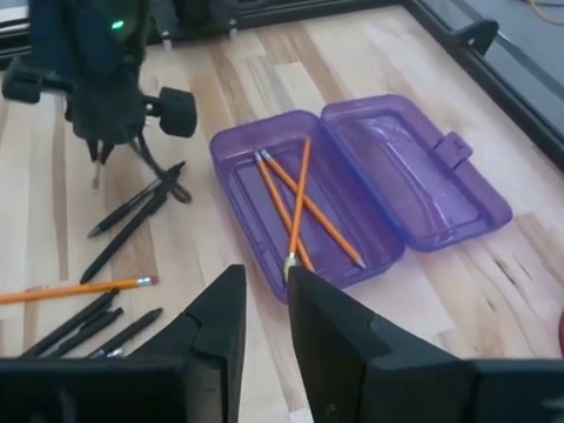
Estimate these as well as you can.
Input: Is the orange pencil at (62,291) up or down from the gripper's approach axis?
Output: down
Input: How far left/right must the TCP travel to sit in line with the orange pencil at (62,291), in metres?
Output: left by 0.18 m
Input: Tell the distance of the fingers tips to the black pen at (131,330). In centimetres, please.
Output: about 28 cm
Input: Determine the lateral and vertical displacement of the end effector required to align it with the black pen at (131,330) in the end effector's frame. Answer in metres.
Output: left by 0.10 m / down by 0.17 m
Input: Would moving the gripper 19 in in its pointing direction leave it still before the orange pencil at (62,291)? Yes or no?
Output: no
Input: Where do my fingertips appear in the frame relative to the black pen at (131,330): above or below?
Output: above
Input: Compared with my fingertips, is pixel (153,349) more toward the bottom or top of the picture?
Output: bottom
